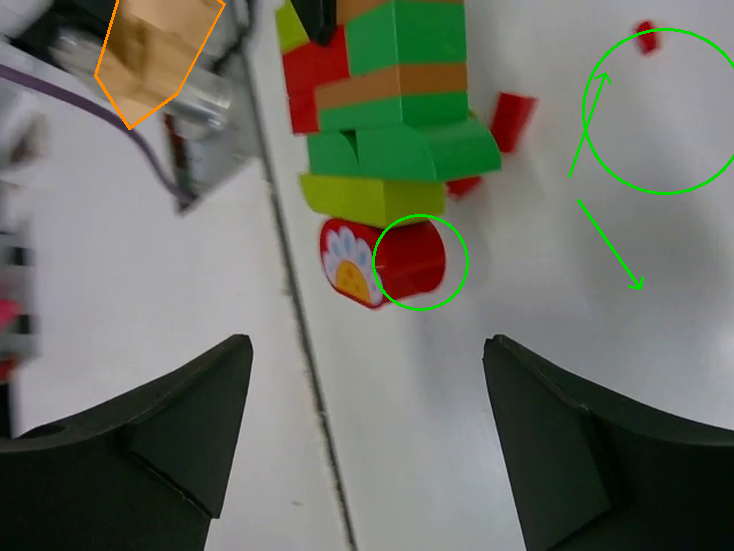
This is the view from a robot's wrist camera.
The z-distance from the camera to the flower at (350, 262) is 8.0 in.
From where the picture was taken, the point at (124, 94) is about 14.3 in away.
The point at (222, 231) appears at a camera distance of 16.5 in.
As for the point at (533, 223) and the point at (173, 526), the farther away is the point at (533, 223).
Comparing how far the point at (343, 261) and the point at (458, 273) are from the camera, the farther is the point at (458, 273).
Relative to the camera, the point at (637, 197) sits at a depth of 9.1 in.
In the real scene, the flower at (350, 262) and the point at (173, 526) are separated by 5.1 in, point to point.
